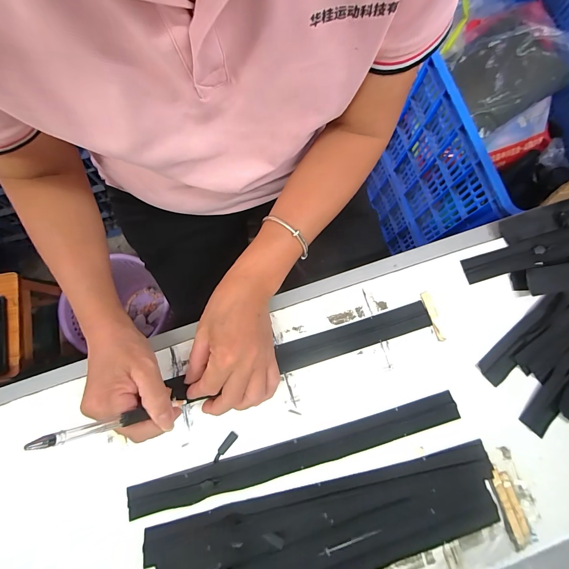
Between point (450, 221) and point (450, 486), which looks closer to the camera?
point (450, 486)

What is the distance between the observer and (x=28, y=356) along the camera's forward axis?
25.51 inches

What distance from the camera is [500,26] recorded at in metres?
0.695

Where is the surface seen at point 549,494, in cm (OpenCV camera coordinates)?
(27.8, 22.0, 31.5)

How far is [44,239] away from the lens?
0.317m

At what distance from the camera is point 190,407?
12.67 inches

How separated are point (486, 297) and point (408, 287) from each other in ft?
0.298

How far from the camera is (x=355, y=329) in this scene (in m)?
0.345

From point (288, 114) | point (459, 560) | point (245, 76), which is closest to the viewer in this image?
point (245, 76)

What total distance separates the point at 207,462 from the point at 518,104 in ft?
3.050

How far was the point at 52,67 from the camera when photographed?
0.605 ft

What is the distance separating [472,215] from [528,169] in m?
0.288

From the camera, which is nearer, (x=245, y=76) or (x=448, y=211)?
(x=245, y=76)

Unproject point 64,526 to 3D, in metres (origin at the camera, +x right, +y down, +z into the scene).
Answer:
(-0.219, 0.241, 0.299)

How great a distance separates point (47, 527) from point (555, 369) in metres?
0.556

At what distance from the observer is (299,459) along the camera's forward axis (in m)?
0.315

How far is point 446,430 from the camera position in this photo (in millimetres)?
323

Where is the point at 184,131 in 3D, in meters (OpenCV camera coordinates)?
(-0.089, -0.136, 0.267)

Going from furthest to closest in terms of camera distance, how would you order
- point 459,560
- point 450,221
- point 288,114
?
1. point 450,221
2. point 459,560
3. point 288,114

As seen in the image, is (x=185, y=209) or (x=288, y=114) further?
(x=185, y=209)

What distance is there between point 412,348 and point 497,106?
673 millimetres

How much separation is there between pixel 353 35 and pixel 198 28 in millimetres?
107

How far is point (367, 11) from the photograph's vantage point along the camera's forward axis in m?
0.196
